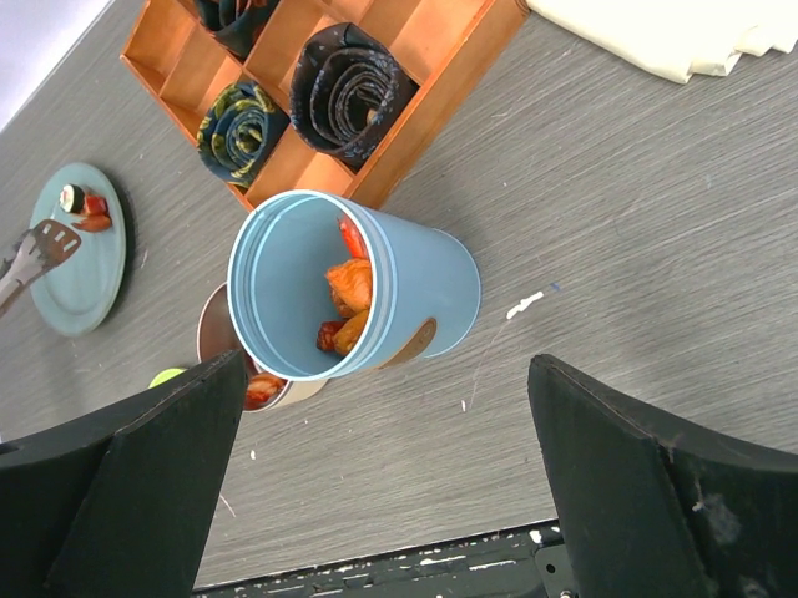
Do we move right or left to line up with the cream cloth @ (x=675, y=37)? Answer in JSON. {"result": "right"}
How big is the sideways gap from the hand to the light-blue cylinder @ (x=289, y=242), and which way? [mm] Answer in JSON. Positive means left. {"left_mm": 63}
If the end effector travels 320mm straight along where it's pointed, does it stop short of the cream cloth @ (x=675, y=37)? Answer in JSON. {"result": false}
So how far away from us is the light-blue cylinder @ (x=289, y=242) in this picture? [mm] Answer in JSON. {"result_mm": 313}
